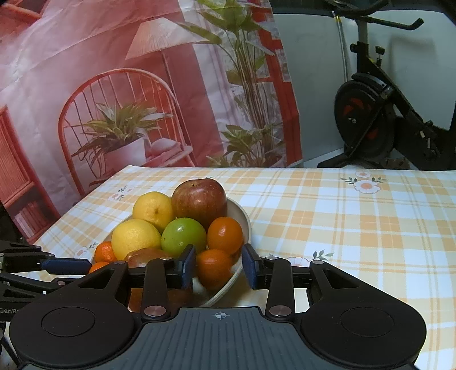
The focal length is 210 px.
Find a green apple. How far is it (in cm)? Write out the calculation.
Location: (182, 231)
Opposite edges: (161, 241), (205, 231)
Size in the image = √((205 - 161)² + (241 - 231)²) = 45 px
Actual size ≈ 4.4 cm
Depth = focal length · actual size / size in the image = 210 · 4.4 / 45 = 20.5 cm
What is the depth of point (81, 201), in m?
0.49
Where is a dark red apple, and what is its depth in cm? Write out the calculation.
Location: (200, 199)
Opposite edges: (175, 189), (226, 212)
Size in the image = √((226 - 175)² + (212 - 189)²) = 56 px
Actual size ≈ 6.4 cm
Depth = focal length · actual size / size in the image = 210 · 6.4 / 56 = 24.0 cm
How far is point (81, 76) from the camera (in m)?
0.47
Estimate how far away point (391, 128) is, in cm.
74.4
